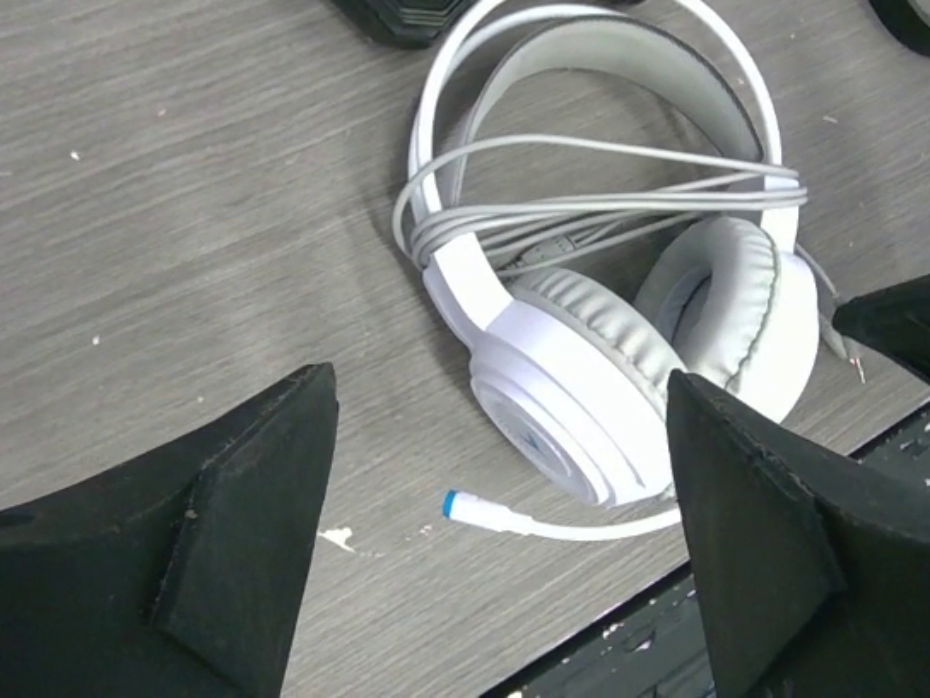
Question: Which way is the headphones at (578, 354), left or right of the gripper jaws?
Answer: Going by the photo, right.

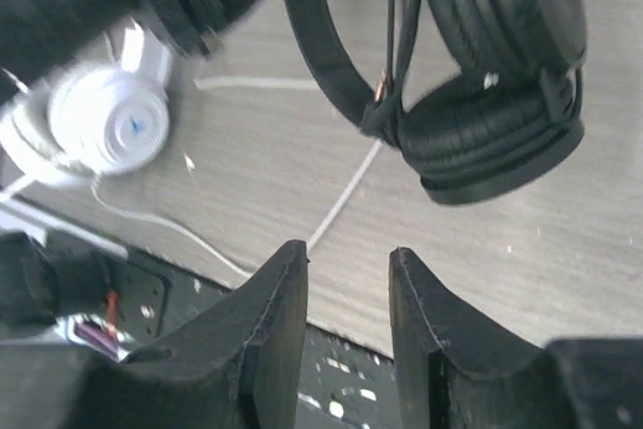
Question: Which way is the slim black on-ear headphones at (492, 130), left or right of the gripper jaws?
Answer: Going by the photo, right.

